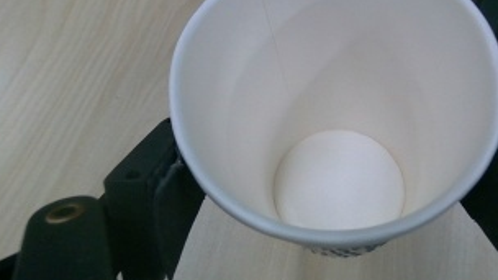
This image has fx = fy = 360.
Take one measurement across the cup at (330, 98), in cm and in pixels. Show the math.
Actual size ≈ 6.7 cm
Opposite edges: (188, 163), (488, 27)
Apparent size = √((488 − 188)² + (163 − 27)²) = 329 px
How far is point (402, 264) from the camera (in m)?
0.20
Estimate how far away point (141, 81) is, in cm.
24.2
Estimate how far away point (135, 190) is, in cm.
6.6
